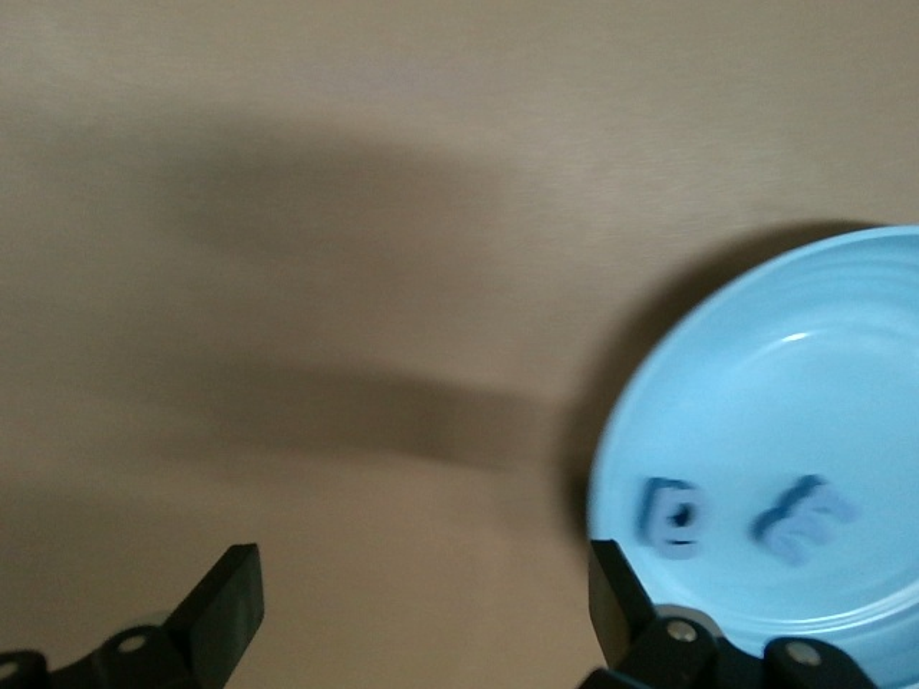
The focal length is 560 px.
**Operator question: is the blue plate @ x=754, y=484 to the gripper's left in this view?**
no

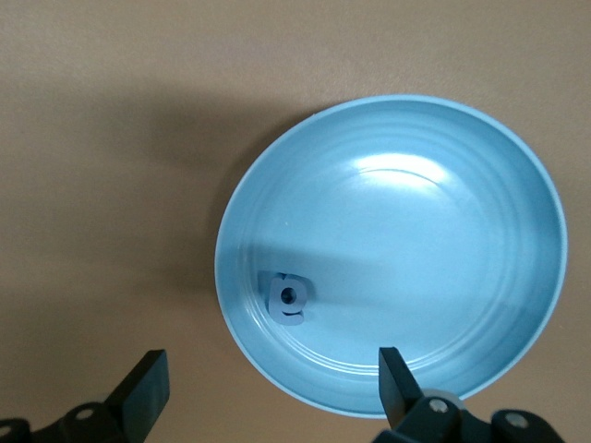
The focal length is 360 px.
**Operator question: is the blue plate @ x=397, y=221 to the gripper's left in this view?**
no

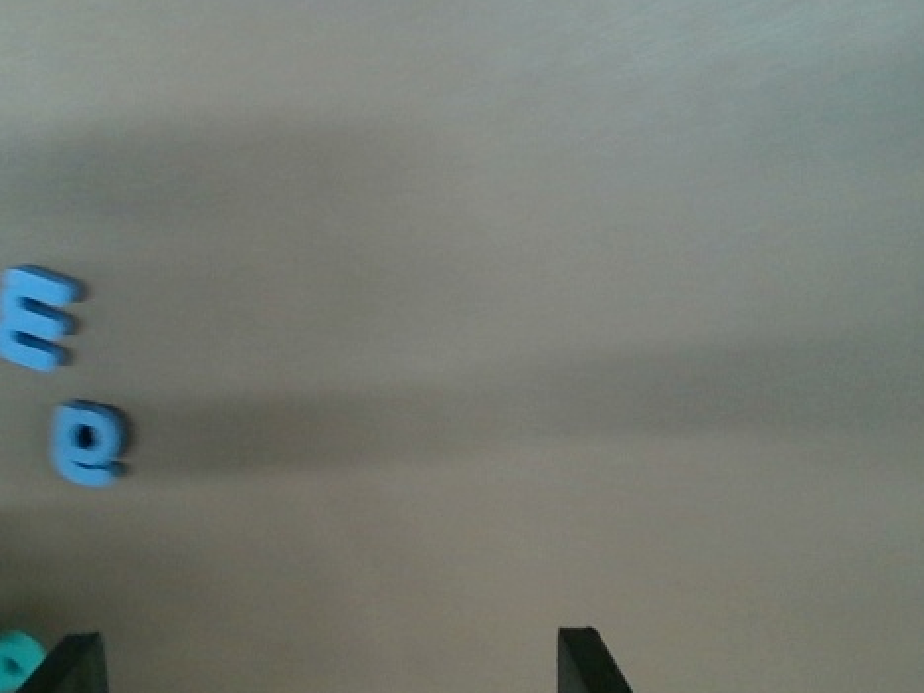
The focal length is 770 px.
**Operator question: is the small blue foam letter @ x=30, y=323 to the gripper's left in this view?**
yes

